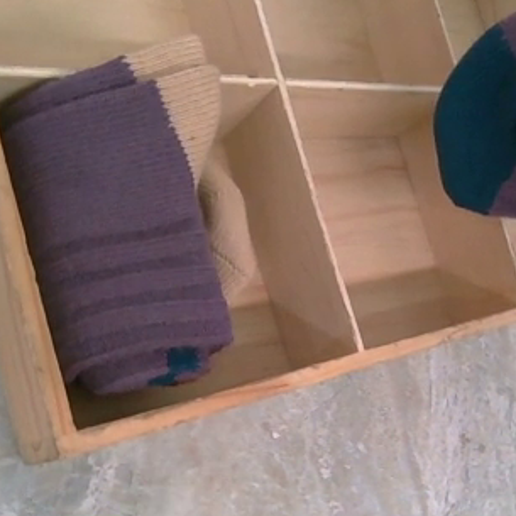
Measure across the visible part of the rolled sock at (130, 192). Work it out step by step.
True size ≈ 10.0 cm
Edges: (99, 64), (178, 381)
Apparent size = √((178 − 99)² + (381 − 64)²) = 327 px
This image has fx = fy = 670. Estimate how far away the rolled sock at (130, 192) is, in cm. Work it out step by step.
Depth = focal length × true size / apparent size = 670 × 10.0 / 327 = 20.5 cm
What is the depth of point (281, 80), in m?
0.254
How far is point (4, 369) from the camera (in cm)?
21.1
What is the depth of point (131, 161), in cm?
20.3
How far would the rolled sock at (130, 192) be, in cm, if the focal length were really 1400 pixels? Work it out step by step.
Depth = focal length × true size / apparent size = 1400 × 10.0 / 327 = 42.8 cm
